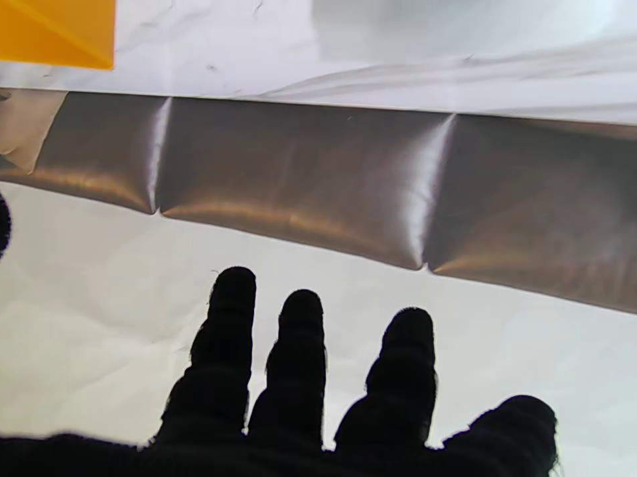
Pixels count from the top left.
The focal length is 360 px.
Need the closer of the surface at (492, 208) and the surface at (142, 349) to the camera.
the surface at (492, 208)

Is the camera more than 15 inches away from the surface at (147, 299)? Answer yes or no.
yes

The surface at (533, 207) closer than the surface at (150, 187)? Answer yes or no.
yes

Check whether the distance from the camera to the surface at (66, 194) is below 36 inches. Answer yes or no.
yes

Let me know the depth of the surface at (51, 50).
about 8.9 inches

